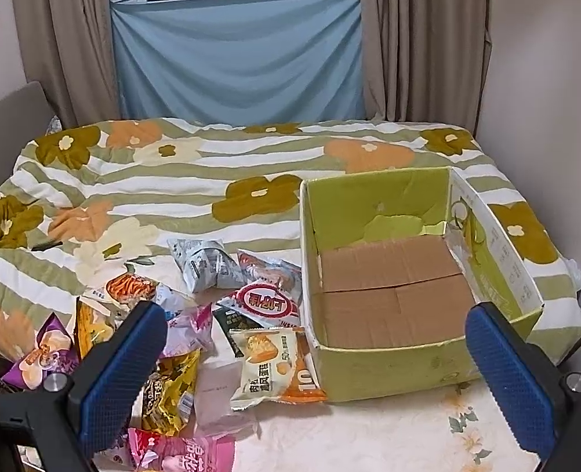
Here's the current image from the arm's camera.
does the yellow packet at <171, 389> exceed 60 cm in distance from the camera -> nope
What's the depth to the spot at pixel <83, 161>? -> 119.6 cm
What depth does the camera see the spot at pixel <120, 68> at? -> 150.8 cm
